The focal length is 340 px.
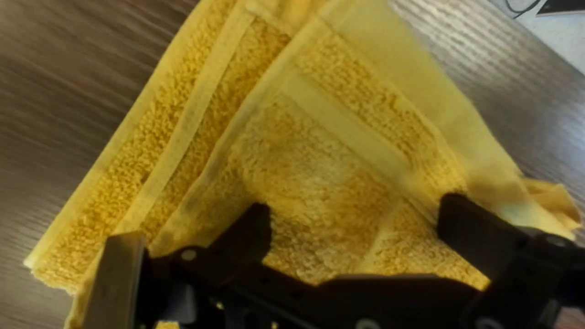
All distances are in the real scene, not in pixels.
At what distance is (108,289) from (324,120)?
92 millimetres

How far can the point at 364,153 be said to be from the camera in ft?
0.46

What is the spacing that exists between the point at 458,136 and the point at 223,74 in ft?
0.33

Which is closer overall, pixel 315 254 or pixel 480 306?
pixel 480 306

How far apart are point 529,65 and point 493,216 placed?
0.231 feet

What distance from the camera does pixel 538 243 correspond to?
0.11 meters

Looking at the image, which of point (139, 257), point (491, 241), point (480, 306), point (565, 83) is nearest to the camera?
point (480, 306)

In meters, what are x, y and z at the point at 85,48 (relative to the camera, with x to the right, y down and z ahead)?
(-0.079, -0.045, 0.128)

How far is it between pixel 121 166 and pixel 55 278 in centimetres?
6.2

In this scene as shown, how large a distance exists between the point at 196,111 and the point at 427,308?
10.3cm

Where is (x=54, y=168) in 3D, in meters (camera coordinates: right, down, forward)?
(-0.102, 0.001, 0.144)

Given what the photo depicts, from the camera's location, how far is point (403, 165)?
14.3 cm

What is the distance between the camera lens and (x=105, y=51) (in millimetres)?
129

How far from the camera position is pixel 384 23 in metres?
0.13

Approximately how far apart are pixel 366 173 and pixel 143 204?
9.5cm

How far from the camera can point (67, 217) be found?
0.463 feet

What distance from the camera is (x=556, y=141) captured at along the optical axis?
15.9 cm

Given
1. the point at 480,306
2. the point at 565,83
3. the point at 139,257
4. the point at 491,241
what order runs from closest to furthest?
the point at 480,306 < the point at 139,257 < the point at 491,241 < the point at 565,83

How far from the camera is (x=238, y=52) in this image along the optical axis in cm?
12.7

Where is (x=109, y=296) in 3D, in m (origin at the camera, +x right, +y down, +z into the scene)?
(-0.046, 0.033, 0.085)

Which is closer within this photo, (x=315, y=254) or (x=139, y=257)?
(x=139, y=257)

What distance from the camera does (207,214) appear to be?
143 millimetres

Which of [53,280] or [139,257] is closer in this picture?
[139,257]
